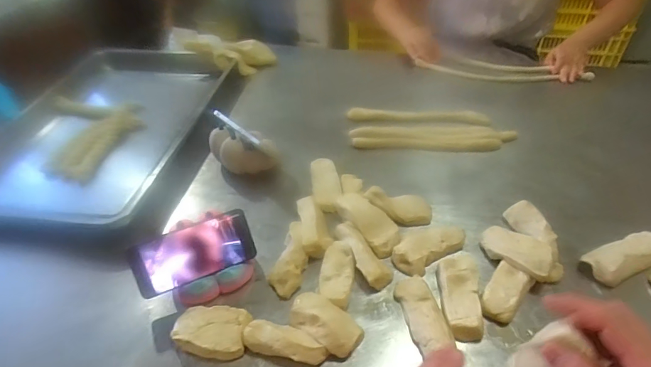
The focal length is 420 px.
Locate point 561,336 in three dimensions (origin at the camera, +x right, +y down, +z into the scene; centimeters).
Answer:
(18.1, 11.7, 32.1)

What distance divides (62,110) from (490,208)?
1020 millimetres

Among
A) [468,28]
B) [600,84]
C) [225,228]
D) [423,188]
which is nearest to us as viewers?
[225,228]

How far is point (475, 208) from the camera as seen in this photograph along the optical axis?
0.71m

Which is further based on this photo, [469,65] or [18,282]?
[469,65]

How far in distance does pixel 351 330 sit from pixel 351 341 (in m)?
0.01

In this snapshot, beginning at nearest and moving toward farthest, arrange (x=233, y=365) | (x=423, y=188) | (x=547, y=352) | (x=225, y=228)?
(x=547, y=352), (x=233, y=365), (x=225, y=228), (x=423, y=188)

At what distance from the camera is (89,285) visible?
664 mm

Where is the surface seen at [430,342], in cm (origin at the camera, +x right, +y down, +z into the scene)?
(12.8, 19.5, 51.4)

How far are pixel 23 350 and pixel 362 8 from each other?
2090 mm

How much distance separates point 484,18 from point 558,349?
3.476 feet

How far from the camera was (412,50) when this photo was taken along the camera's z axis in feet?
3.60

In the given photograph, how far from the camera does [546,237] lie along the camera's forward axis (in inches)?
24.56

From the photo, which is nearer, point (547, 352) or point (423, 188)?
point (547, 352)

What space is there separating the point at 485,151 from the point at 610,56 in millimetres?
1490

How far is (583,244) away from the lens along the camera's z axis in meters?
0.65

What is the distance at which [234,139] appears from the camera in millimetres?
776

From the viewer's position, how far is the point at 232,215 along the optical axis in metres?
0.61

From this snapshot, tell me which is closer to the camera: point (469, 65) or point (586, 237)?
point (586, 237)

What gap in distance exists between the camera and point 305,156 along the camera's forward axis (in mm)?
838

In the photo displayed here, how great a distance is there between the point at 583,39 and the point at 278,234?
0.85m

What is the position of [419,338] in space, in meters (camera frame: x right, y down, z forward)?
(0.119, 0.196, 0.530)

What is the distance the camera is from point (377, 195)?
70.1 centimetres
